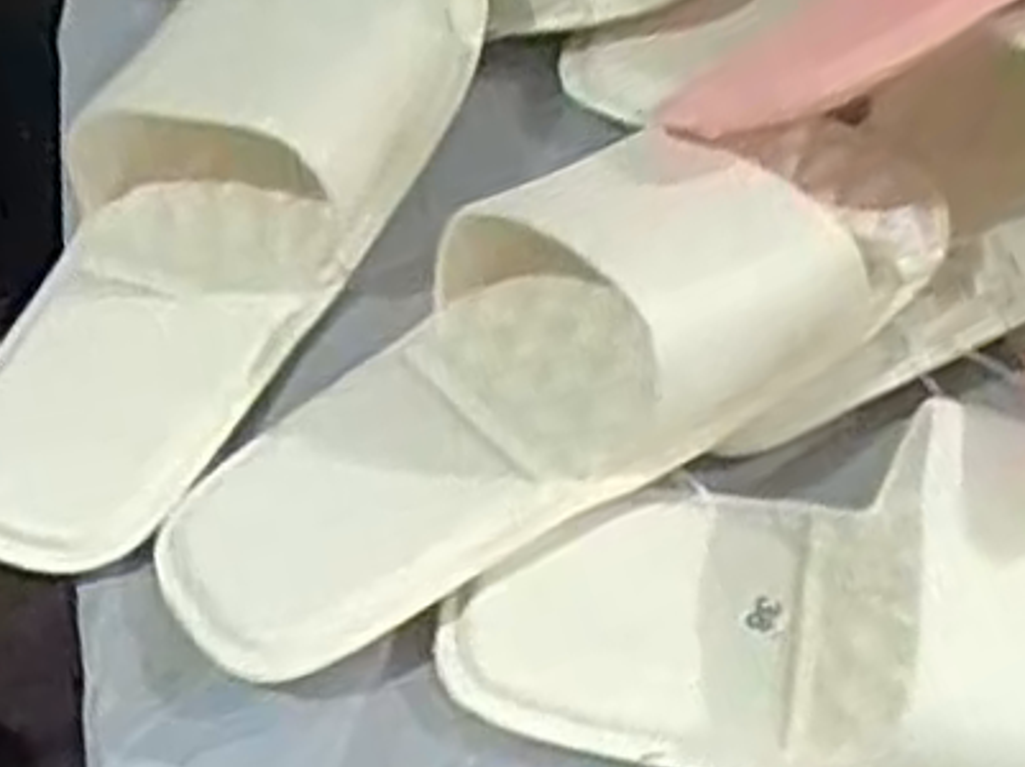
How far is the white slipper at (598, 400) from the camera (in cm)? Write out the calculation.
Edges: (160, 589), (912, 161)
Physical size across the line of sight ≈ 23.6 cm
Apparent size = √((912 − 160)² + (589 − 161)²) = 865 px
Focal length ≈ 1690 px
Depth = focal length × physical size / apparent size = 1690 × 23.6 / 865 = 46.1 cm
